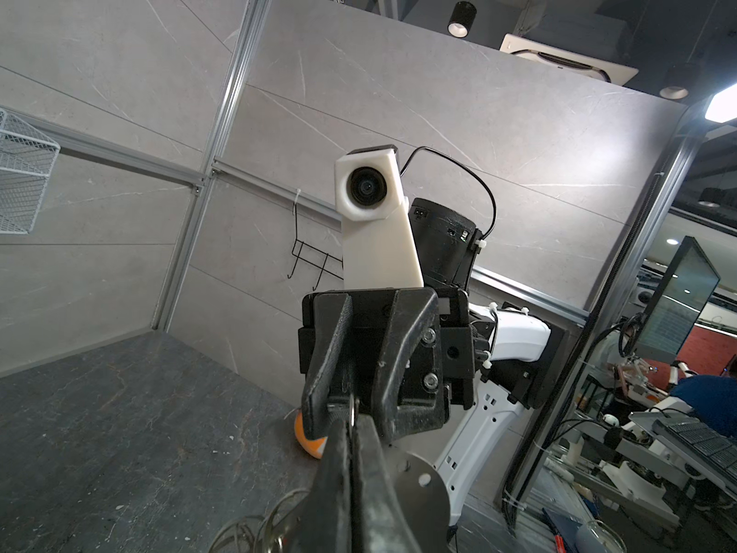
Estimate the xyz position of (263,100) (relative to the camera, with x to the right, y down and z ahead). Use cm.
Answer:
(-28.7, -45.0, 81.2)

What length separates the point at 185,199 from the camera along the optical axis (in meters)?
0.817

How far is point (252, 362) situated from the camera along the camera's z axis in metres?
0.888

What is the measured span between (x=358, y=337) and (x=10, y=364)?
0.773m

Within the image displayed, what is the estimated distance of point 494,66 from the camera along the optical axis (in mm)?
713

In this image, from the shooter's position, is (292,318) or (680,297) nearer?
(680,297)

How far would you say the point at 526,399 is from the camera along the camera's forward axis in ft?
1.544

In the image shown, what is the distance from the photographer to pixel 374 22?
747mm

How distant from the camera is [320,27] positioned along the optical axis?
2.525 feet

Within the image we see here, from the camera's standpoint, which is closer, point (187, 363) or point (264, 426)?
point (264, 426)

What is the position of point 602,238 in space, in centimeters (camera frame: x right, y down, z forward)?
(51.6, -8.1, 71.0)

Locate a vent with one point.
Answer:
(566,60)

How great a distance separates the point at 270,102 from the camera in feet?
2.656

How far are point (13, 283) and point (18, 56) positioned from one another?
348mm

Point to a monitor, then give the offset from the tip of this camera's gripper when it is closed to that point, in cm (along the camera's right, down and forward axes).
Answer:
(671,296), offset (53.2, -1.5, 47.3)

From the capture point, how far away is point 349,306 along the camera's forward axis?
168 mm

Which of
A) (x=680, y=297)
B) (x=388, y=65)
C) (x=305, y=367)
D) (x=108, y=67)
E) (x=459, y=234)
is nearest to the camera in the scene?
(x=305, y=367)

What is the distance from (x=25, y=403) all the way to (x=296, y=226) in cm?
60.1

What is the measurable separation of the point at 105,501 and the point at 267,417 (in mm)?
322

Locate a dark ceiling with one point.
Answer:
(581,14)
